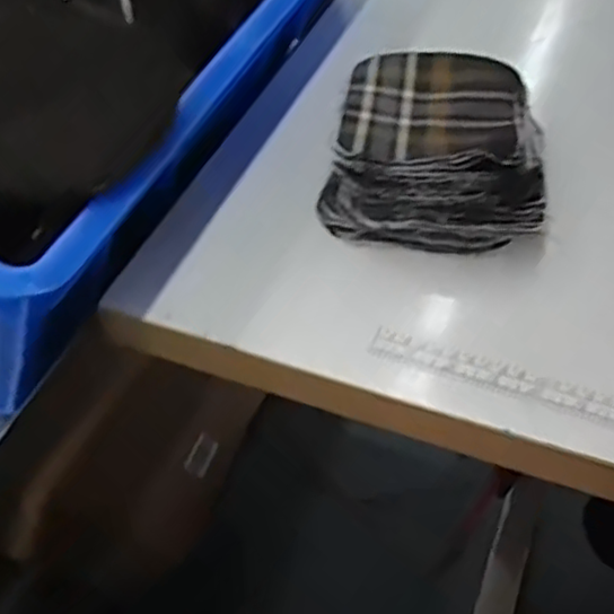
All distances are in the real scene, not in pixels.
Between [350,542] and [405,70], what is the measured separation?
2.549ft

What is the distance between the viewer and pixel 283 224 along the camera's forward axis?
1.679ft

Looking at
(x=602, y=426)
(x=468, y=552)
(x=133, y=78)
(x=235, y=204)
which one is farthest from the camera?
(x=468, y=552)

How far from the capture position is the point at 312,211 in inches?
20.14

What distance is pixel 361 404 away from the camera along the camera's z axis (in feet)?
1.42

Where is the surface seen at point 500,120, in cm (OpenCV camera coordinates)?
(13.0, -12.5, 50.6)

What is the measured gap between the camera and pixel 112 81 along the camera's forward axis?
0.44 meters

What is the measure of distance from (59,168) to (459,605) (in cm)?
90.1

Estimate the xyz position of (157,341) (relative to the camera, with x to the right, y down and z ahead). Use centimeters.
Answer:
(-9.1, 2.1, 46.5)

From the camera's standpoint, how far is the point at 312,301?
1.654 ft

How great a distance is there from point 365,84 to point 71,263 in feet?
0.81

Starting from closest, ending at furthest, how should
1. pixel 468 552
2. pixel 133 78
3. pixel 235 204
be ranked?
pixel 133 78 → pixel 235 204 → pixel 468 552

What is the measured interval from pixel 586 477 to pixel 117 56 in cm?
35.6

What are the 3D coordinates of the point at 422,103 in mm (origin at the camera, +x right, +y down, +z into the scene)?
(80, -139, 522)

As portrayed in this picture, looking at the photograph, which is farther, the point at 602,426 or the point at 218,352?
the point at 218,352

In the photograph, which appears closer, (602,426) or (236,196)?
(602,426)

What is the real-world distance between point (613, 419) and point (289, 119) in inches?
11.72

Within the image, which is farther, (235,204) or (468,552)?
(468,552)

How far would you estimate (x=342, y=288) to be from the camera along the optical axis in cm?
50.3

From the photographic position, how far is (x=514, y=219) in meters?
0.47

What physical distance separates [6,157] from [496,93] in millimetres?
313

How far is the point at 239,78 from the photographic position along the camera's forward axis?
20.00 inches

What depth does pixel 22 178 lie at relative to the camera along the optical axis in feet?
1.37
